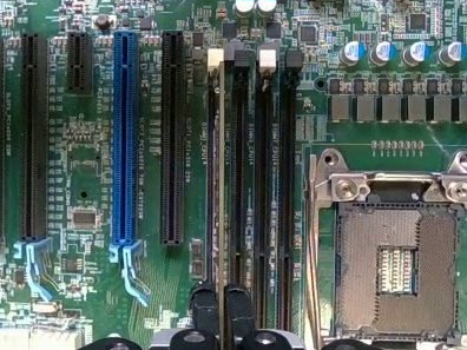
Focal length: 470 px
What width must the gripper clear to close on the empty processor socket? Answer in centimetres. Round it. Write numbers in words.
five centimetres
How far from the camera would you say the empty processor socket is? Answer in centimetres. Round it. Write numbers in words.
twenty centimetres
